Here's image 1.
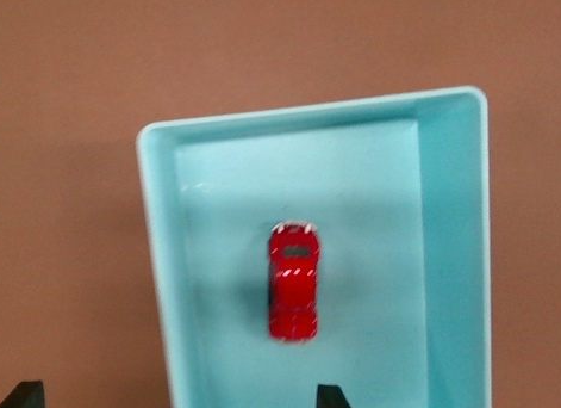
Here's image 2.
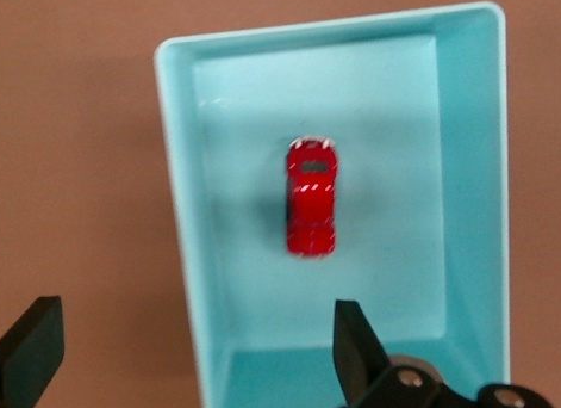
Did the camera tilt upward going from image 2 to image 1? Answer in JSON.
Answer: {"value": "yes"}
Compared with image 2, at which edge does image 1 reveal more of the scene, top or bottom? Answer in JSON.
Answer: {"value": "top"}
